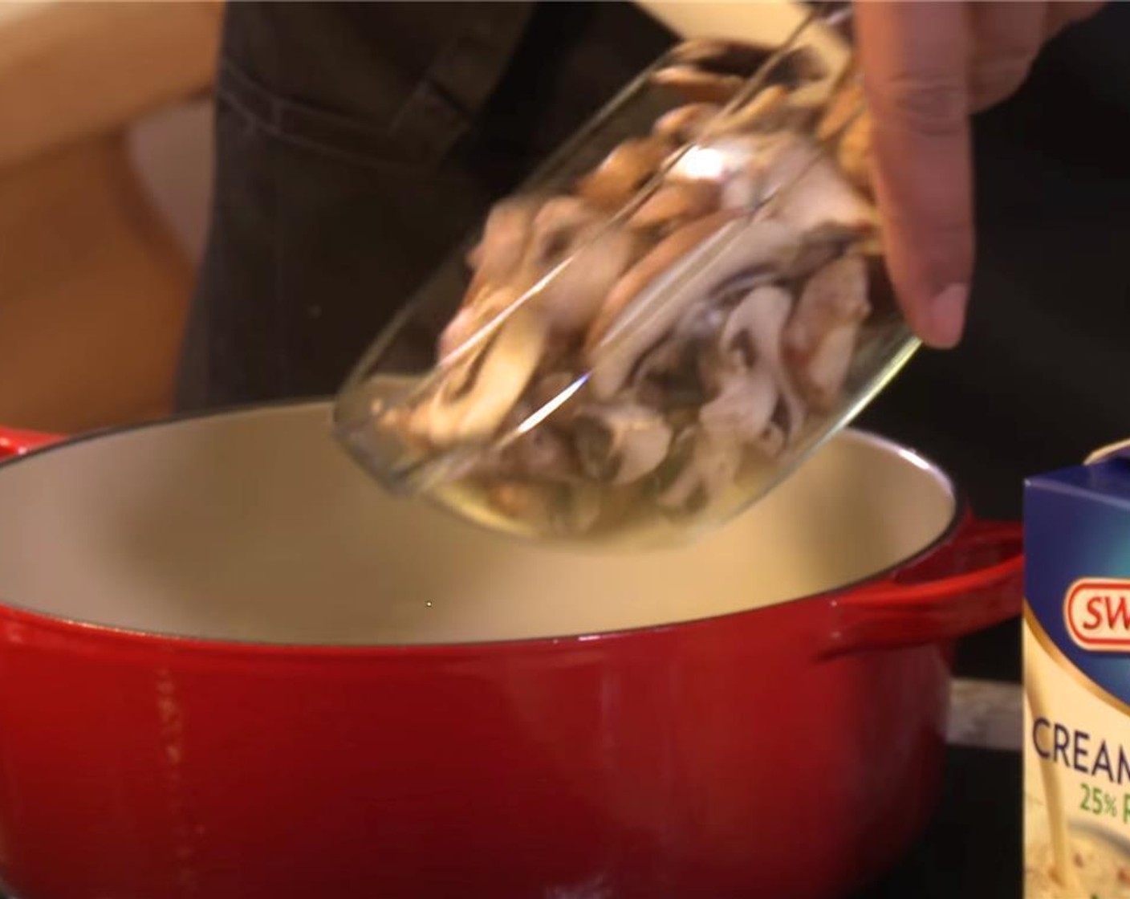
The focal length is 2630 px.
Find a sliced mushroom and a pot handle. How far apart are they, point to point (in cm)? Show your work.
Sliced mushroom: at (680, 298), depth ≈ 60.7 cm
Pot handle: at (936, 594), depth ≈ 60.4 cm
Difference across the image ≈ 9.0 cm
Depth difference = 60.7 − 60.4 = 0.3 cm
Straight-line distance = √(difference across the image² + depth difference²) = √(9.0² + 0.3²) = 9.0 cm
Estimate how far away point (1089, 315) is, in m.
0.79
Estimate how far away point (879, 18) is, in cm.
56.9
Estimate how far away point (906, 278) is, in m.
0.59
